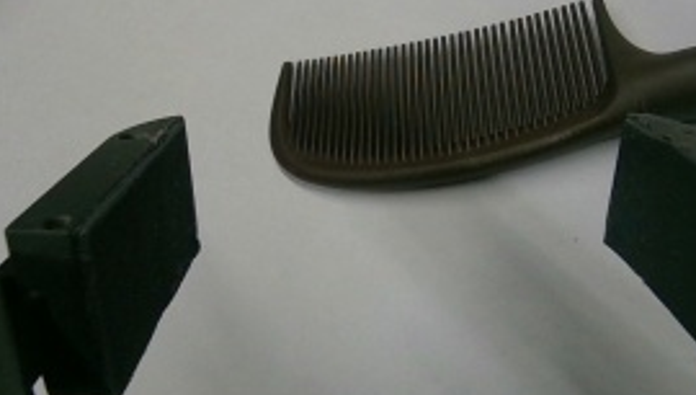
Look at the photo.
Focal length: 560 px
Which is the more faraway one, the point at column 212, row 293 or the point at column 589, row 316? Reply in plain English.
It's the point at column 212, row 293.

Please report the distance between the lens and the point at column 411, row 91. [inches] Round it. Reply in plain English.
Somewhere near 7 inches.

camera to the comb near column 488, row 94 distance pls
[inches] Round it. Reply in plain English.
Somewhere near 6 inches.

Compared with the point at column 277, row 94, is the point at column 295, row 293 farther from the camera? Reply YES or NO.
NO.

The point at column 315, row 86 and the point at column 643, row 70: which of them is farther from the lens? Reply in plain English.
My answer is the point at column 315, row 86.

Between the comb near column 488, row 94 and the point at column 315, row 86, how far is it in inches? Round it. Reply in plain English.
They're about 2 inches apart.

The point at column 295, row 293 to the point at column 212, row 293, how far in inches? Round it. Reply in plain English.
My estimate is 1 inch.

